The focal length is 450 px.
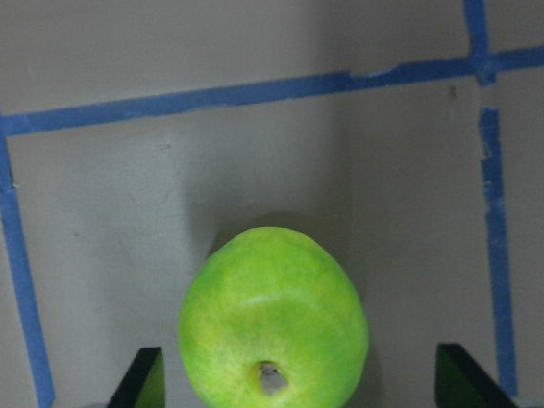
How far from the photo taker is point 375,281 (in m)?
0.227

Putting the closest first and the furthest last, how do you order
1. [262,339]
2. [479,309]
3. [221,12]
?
[262,339]
[221,12]
[479,309]

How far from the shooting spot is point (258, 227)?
8.71 inches

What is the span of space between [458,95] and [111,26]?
6.58 inches

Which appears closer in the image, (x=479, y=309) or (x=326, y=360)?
(x=326, y=360)

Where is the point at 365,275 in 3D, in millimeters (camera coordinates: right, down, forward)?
(47, 36, 226)

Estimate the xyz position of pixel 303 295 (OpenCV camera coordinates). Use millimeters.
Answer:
(12, 34, 167)

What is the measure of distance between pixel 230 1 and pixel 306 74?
4.9cm

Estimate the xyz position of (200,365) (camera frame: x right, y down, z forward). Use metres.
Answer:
(-0.027, 0.061, 0.168)

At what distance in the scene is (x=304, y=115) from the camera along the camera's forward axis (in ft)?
0.700

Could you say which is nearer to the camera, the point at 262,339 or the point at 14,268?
the point at 262,339

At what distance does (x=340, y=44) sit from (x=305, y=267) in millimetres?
107

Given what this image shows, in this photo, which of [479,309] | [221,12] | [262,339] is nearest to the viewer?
[262,339]

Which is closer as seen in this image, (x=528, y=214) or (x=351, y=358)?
(x=351, y=358)

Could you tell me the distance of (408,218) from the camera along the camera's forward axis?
0.729ft

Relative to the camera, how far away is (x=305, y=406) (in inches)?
6.52

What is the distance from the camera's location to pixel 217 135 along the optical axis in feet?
0.703

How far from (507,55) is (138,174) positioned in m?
0.185

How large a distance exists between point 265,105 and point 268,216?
5.4 centimetres

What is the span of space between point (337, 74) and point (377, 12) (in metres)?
0.033

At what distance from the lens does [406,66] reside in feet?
0.691

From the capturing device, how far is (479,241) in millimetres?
225

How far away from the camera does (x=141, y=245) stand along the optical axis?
0.222 metres
